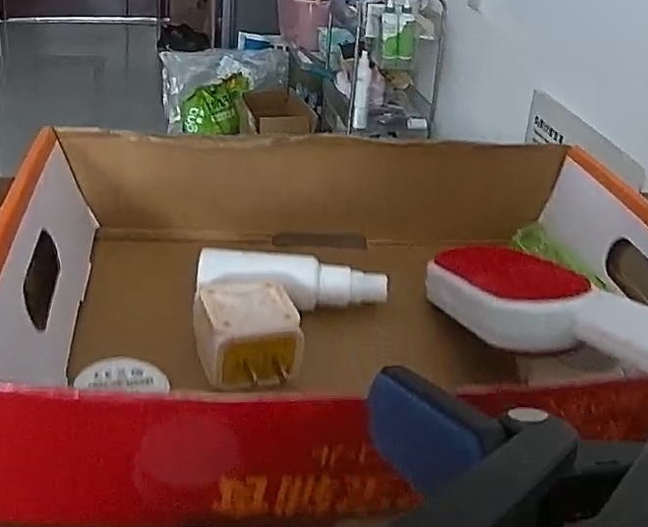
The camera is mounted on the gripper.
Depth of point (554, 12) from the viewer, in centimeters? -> 138.4
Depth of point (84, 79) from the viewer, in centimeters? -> 324.3
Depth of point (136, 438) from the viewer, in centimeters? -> 21.5
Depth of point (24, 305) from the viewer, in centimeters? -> 27.7
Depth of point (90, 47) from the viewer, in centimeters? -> 371.1
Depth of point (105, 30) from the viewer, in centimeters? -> 407.8
